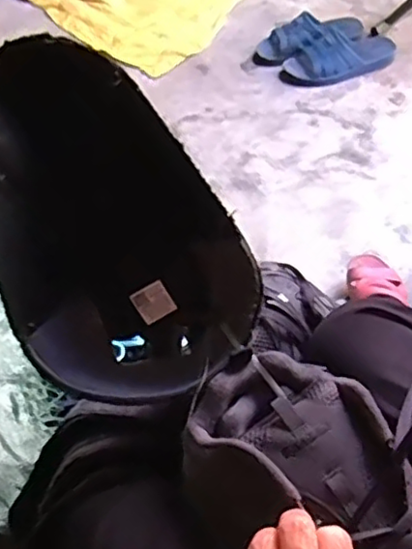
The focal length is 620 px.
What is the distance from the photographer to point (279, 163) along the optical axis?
1268mm

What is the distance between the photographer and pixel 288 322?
50.7 cm

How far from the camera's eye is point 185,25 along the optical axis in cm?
161.4

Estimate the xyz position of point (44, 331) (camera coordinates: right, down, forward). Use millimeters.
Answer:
(-107, 41, 444)

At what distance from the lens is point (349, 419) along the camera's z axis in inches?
14.94

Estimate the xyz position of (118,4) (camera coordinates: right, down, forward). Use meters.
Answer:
(-0.201, -0.656, 1.746)

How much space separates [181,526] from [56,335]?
15.5 centimetres

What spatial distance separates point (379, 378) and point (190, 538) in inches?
6.70

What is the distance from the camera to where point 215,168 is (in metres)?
1.338

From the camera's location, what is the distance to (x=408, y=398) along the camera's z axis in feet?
1.323

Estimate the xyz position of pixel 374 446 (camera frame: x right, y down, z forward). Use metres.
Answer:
(0.105, 0.107, 0.366)

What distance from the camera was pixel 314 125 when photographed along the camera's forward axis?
1335 millimetres

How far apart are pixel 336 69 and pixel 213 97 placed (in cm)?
27.1

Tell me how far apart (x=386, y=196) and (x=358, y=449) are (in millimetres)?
872

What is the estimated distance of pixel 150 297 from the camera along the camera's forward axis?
480 millimetres

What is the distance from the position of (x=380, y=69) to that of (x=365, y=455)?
47.92 inches

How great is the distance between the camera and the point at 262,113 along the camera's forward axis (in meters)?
1.376
